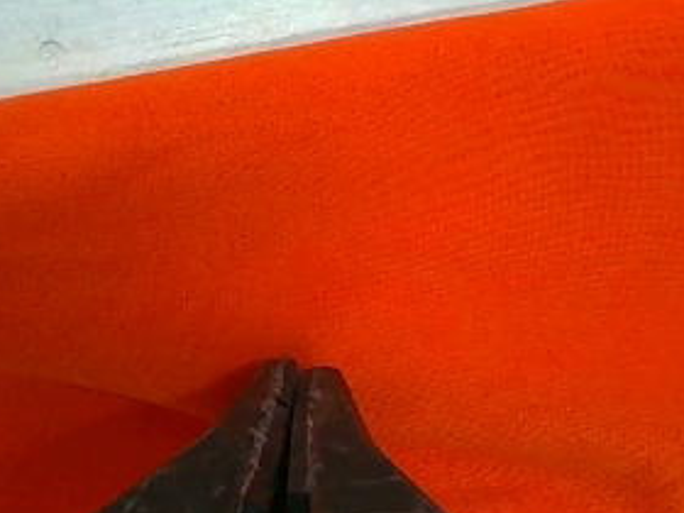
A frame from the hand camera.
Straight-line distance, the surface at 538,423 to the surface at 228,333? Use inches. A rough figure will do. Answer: About 2 in.
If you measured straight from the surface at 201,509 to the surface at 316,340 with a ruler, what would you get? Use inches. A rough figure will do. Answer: About 3 in.
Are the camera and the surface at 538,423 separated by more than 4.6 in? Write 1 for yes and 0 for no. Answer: 1
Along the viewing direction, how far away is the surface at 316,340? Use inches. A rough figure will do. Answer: About 6 in.
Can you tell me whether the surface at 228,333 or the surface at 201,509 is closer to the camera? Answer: The surface at 201,509.
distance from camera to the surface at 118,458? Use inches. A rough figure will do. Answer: About 6 in.
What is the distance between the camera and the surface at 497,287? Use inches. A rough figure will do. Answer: About 6 in.
